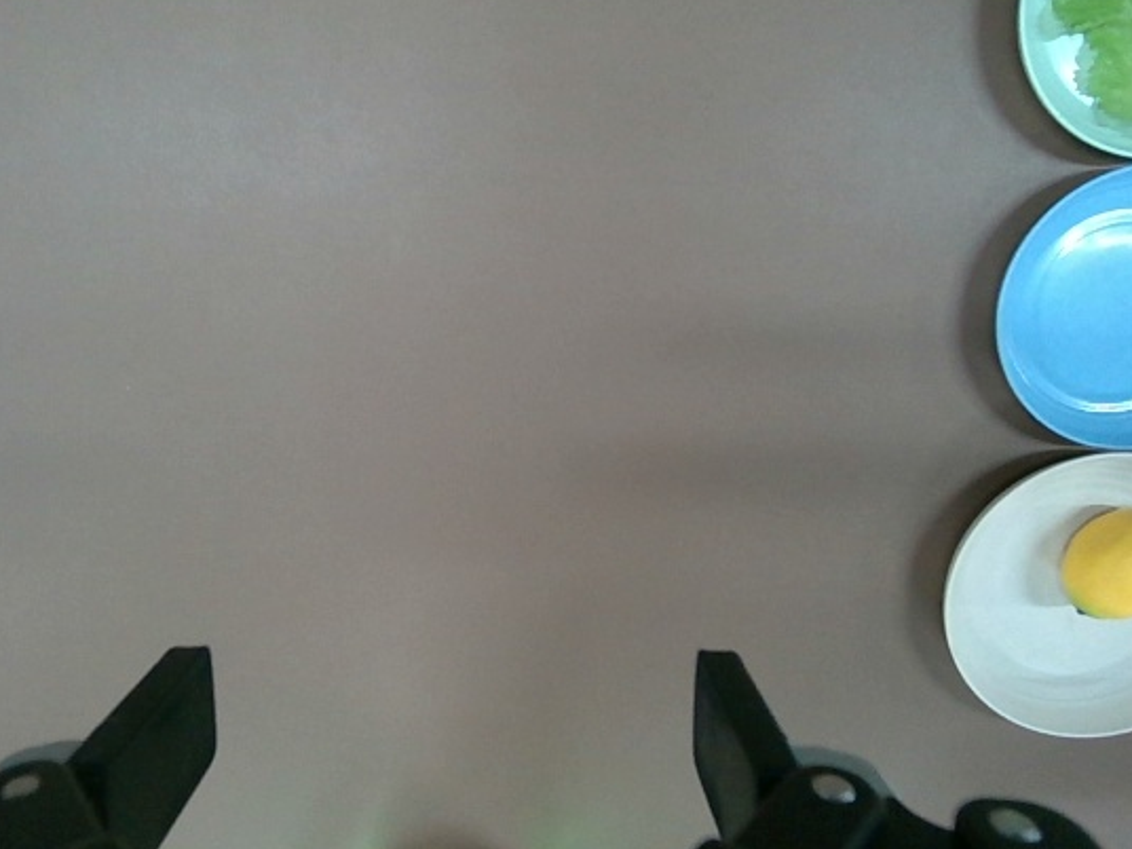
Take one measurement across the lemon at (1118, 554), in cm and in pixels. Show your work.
Physical span ≈ 7.6 cm
Edge pixels: (1118, 510), (1118, 617)
Apparent span = 617 − 510 = 107 px
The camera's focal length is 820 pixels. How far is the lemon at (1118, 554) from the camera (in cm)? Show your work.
Depth = focal length × physical span ÷ apparent span = 820 × 7.6 ÷ 107 = 58.2 cm
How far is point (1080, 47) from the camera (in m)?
0.540
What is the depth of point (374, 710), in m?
0.658
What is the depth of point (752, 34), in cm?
55.1
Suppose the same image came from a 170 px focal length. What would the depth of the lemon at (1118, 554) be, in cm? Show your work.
Depth = focal length × physical span ÷ apparent span = 170 × 7.6 ÷ 107 = 12.1 cm
